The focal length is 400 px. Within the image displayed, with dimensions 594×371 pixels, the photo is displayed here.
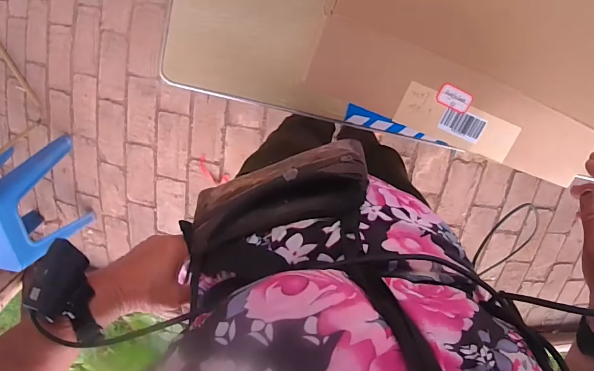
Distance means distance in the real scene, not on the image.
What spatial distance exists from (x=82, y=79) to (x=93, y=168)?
1.169 feet

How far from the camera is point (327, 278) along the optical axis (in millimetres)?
250

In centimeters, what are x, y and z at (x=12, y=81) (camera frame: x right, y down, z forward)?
(-122.7, -37.3, 135.3)

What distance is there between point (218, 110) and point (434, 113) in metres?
0.980

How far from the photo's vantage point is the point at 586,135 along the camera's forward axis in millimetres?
384

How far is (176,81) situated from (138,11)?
0.894 meters

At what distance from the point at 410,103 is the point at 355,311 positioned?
24.9 cm

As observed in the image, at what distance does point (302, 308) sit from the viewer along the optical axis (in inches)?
8.99

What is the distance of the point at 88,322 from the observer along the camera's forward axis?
29.9cm

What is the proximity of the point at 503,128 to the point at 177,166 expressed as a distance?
1181 millimetres

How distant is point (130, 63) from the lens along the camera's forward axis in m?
1.250

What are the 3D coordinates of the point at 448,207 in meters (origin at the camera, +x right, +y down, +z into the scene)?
(0.536, 0.093, 1.361)

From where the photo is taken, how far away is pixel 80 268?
295 mm

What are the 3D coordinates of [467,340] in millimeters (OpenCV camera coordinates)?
(103, 101, 223)

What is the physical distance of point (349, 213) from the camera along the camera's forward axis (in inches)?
13.61

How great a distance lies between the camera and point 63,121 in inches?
54.58

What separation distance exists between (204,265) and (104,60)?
118.9 centimetres

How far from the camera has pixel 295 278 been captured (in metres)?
0.249

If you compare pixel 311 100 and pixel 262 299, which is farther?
pixel 311 100
